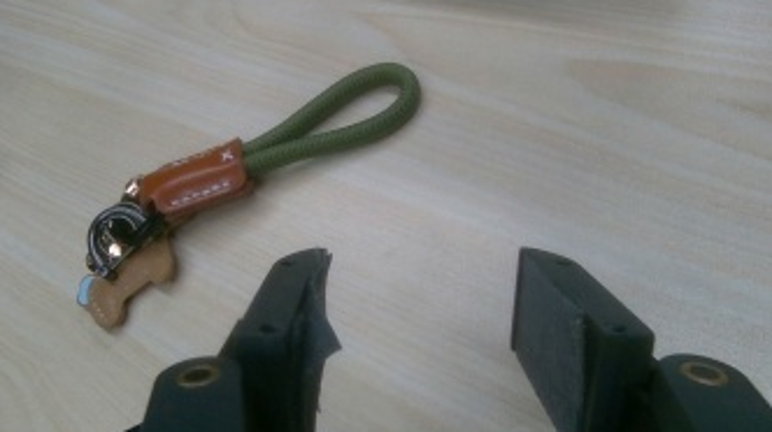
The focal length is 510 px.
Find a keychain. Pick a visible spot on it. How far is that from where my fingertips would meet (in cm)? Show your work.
Where the fingertips would meet: at (415, 282), depth ~ 11.2 cm
Keychain: at (203, 180), depth ~ 17.2 cm
Forward = object depth - fingertip depth = 17.2 - 11.2 = 6.0 cm
Right of the fingertips ~ -6.7 cm
Down from the fingertips ~ -3.1 cm
Distance = sqrt(forward**2 + right**2 + down**2) = sqrt(6.0**2 + (-6.7)**2 + (-3.1)**2) = 9.5 cm
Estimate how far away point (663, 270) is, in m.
0.135
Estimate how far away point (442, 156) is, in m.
0.167
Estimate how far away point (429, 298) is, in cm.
15.1
